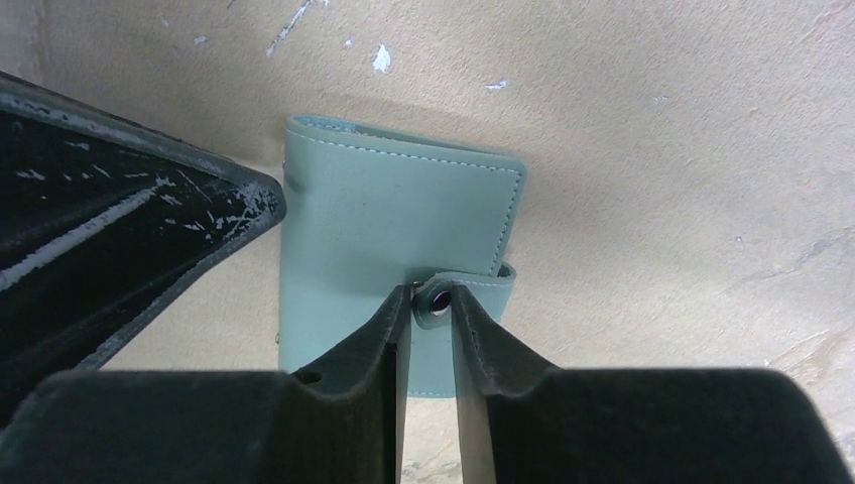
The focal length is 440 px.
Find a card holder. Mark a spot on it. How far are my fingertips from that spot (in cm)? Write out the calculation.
Where the fingertips would meet: at (431, 294), depth ≈ 15.0 cm
Card holder: at (401, 199), depth ≈ 13.5 cm
Forward = object depth - fingertip depth = 13.5 - 15.0 = -1.5 cm
Right of the fingertips ≈ -0.9 cm
Down from the fingertips ≈ -3.1 cm
Straight-line distance = √(forward² + right² + down²) = √((-1.5)² + (-0.9)² + (-3.1)²) = 3.6 cm
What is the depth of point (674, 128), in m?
0.149
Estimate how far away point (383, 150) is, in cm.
12.8
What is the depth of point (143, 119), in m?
0.138
